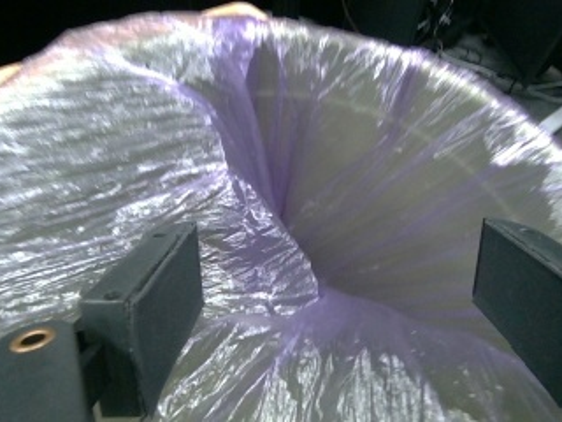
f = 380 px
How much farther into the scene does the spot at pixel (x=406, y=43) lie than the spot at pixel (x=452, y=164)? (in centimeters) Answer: 136.9 cm
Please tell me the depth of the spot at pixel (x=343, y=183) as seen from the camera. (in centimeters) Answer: 21.6 cm
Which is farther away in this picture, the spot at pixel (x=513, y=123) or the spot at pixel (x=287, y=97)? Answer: the spot at pixel (x=287, y=97)
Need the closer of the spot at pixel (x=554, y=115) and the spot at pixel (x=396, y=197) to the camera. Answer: the spot at pixel (x=396, y=197)
